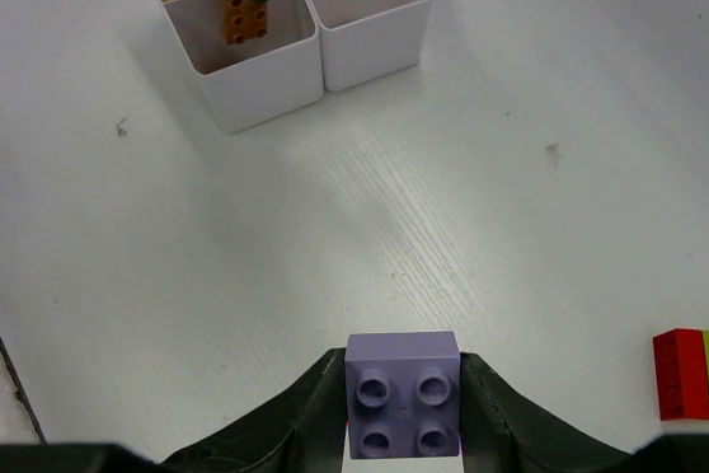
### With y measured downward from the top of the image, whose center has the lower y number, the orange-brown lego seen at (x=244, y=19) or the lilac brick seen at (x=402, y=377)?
The orange-brown lego.

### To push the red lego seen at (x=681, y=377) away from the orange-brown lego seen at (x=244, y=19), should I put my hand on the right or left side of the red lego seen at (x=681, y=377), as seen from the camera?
Left.

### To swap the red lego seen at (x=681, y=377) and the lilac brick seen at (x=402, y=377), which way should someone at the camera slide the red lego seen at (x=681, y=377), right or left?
Left.

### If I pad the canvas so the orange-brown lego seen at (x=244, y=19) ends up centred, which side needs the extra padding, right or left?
Left.

